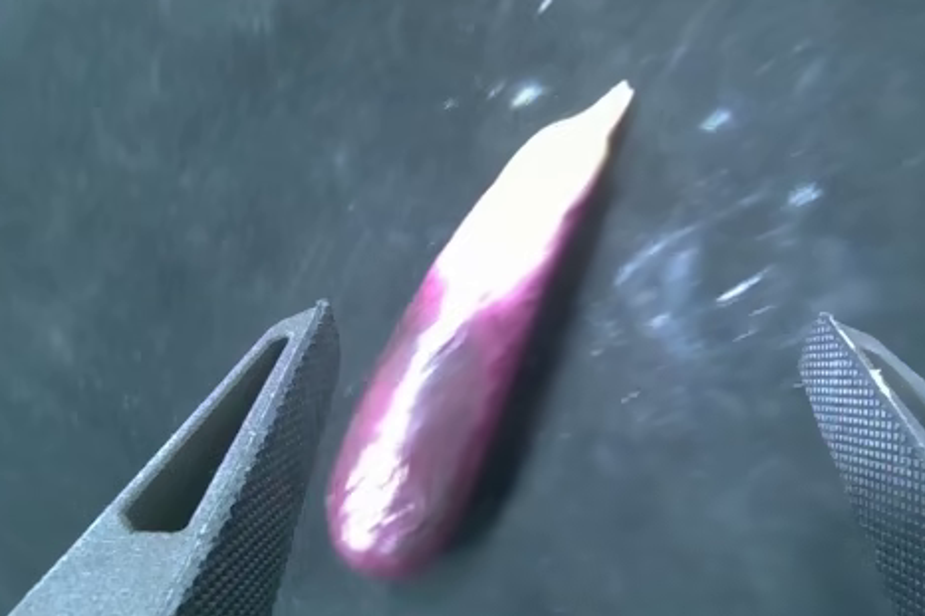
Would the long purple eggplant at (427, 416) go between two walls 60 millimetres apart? Yes.
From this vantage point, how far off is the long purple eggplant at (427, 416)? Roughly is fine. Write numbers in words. One hundred ninety millimetres.
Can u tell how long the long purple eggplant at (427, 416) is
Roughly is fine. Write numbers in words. One hundred fifty-two millimetres.
